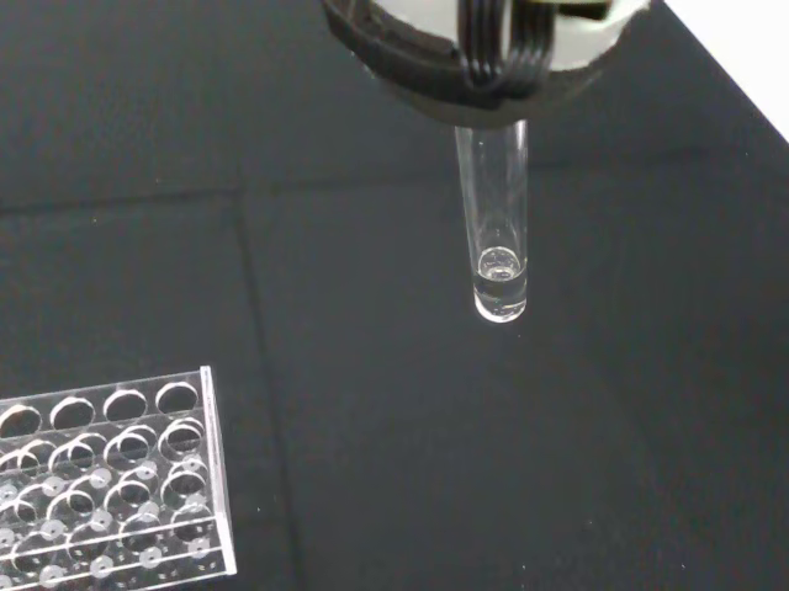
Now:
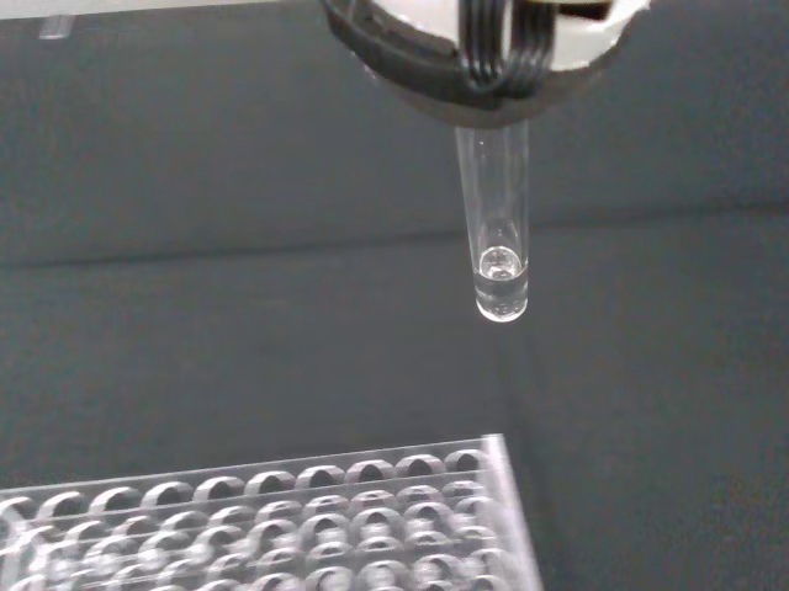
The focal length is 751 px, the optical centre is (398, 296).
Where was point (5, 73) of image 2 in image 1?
out of view
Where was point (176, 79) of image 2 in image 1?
out of view
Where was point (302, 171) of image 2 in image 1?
[55, 136]
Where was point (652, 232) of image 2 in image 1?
[403, 191]
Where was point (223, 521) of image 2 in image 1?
out of view
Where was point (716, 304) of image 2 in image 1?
[454, 254]
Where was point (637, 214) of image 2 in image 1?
[391, 176]
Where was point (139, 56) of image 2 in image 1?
out of view
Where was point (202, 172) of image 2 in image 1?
out of view
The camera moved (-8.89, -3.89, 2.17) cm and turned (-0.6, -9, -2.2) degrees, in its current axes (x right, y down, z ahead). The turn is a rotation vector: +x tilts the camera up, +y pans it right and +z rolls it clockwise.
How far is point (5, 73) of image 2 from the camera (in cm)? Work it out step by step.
In image 1: out of view, so can't triangulate
Estimated depth ≈ 68.6 cm
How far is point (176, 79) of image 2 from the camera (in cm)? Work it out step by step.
In image 1: out of view, so can't triangulate
Estimated depth ≈ 68.2 cm
